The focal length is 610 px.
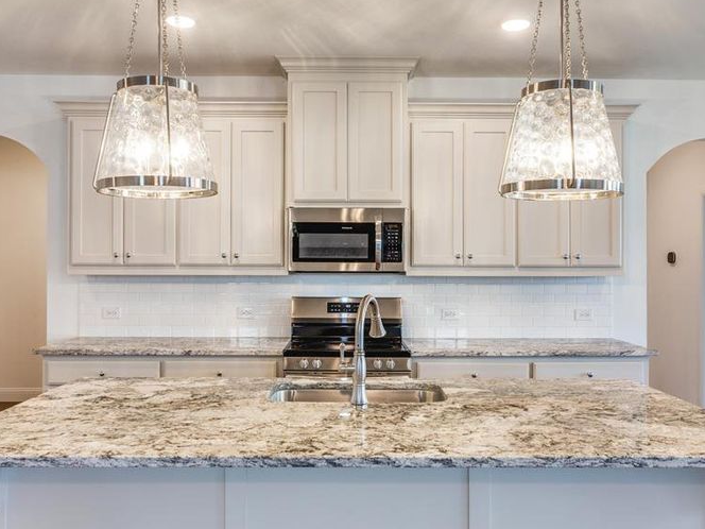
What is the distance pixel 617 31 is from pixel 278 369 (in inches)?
108

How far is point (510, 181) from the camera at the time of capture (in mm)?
1864

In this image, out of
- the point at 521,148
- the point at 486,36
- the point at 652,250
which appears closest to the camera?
the point at 521,148

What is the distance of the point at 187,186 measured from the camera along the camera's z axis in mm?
1808

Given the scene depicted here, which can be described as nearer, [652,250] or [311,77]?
[311,77]

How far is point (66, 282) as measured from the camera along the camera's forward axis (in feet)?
13.9

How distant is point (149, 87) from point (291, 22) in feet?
5.55

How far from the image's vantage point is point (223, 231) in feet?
13.1

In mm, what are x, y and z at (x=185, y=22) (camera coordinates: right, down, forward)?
(-900, -1300, 3264)

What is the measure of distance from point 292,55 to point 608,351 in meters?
2.65

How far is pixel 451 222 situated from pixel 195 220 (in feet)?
5.50

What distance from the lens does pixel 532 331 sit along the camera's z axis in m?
4.28

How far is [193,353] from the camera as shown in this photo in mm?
3681

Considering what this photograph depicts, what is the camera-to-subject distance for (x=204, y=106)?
12.9ft

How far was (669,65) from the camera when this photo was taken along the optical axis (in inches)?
154

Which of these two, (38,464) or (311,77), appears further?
(311,77)

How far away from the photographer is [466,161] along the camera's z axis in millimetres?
4008

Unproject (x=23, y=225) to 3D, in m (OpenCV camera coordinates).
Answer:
(-3.24, -0.38, 6.01)

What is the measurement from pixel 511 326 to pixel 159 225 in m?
2.49

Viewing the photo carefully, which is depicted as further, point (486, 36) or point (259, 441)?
point (486, 36)

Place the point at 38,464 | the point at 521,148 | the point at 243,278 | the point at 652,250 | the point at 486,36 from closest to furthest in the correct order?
the point at 38,464 → the point at 521,148 → the point at 486,36 → the point at 243,278 → the point at 652,250

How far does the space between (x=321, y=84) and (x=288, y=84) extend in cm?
21

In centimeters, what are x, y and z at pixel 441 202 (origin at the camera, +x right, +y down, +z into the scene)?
(58, -41, 401)
